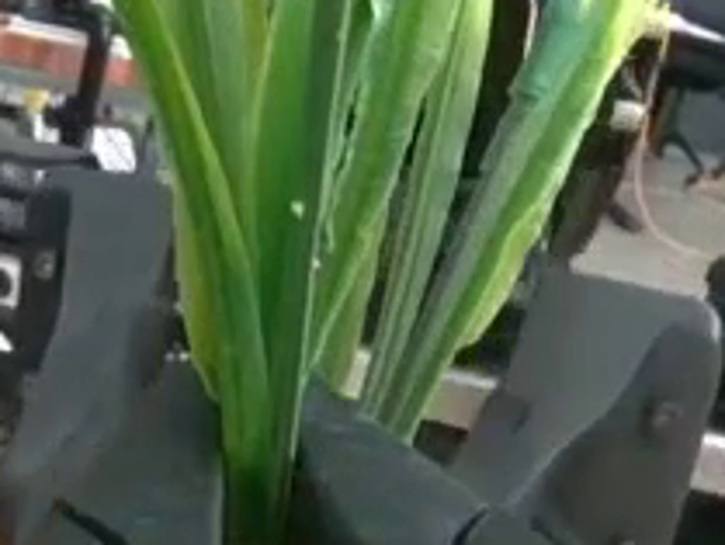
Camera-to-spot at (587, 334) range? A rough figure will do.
Roughly 17 centimeters from the viewpoint.

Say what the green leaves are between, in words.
the dark grey gripper fingers

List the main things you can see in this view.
green leafy stalks, dark grey gripper fingers, cluttered background

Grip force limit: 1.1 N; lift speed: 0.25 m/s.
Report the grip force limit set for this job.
The grip force limit is 1.1 N.

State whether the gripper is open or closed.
The gripper looks partly closed around the base of the green leaves.

